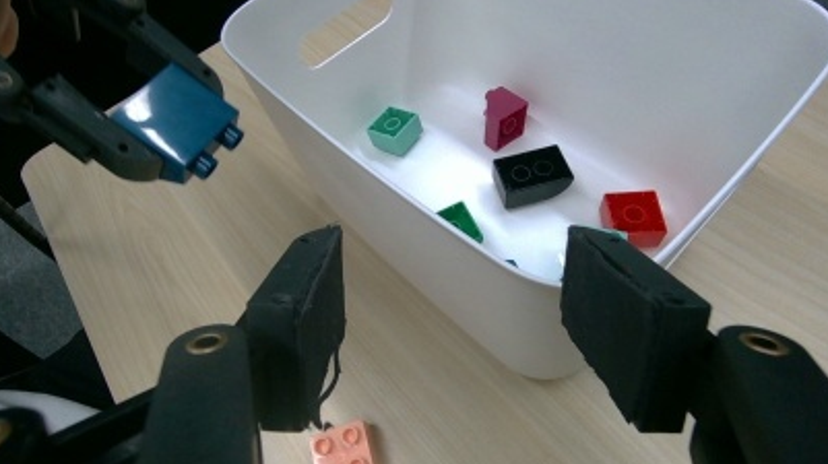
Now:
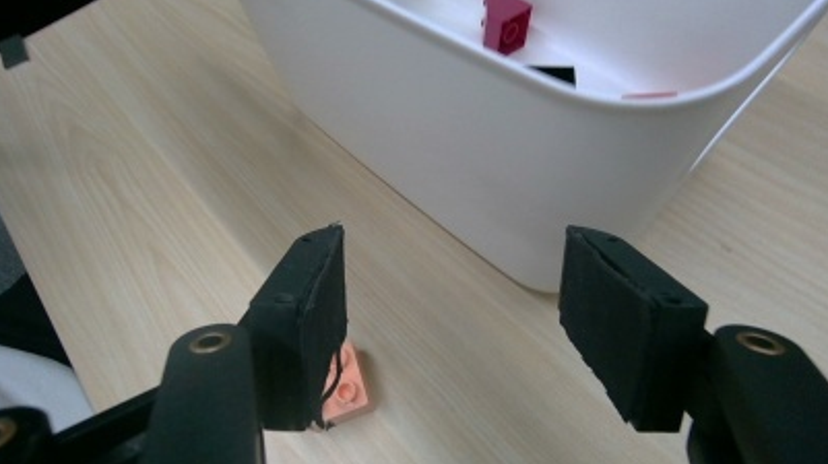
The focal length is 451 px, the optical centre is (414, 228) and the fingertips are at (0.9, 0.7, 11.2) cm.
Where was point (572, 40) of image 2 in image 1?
[568, 131]
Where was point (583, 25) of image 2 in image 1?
[576, 121]
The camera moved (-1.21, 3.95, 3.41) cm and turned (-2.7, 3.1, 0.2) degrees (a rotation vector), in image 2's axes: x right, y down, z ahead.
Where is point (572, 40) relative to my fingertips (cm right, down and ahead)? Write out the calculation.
Match in image 1: (568, 131)
Lens distortion: small
Corrected for the turn = (568, 131) rotated by (2.7, -3.1, -0.2) degrees = (542, 110)
Shift in y = 110 - 40 = 70 px
Pixels from centre = 110 - 228 = -118 px
Depth = (focal length * move down - pixels from centre * move ahead) / shift = (451 * 3.95 - (-118) * 3.41) / 70 = (1781.45 - (-402.38)) / 70 = 2183.83 / 70 = 31.2 cm
Right of the camera: about 11.0 cm
Down from the camera: about -13.1 cm
Offset = (right, down, depth) - fingertips = (11.0, -13.1, 31.2) - (0.9, 0.7, 11.2) = (10.1, -13.8, 20.0) cm
Would closing now pinch that exact spot? no
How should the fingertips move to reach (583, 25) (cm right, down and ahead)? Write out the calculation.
Match in image 1: (576, 121)
Lens distortion: small
Corrected for the turn = (576, 121) rotated by (2.7, -3.1, -0.2) degrees = (550, 100)
Shift in y = 100 - 25 = 75 px
Pixels from centre = 100 - 228 = -128 px
Depth = (focal length * move down - pixels from centre * move ahead) / shift = (451 * 3.95 - (-128) * 3.41) / 75 = (1781.45 - (-436.48)) / 75 = 2217.93 / 75 = 29.6 cm
Right of the camera: about 11.2 cm
Down from the camera: about -13.5 cm
Offset = (right, down, depth) - fingertips = (11.2, -13.5, 29.6) - (0.9, 0.7, 11.2) = (10.3, -14.2, 18.4) cm
Would closing now pinch that exact spot? no
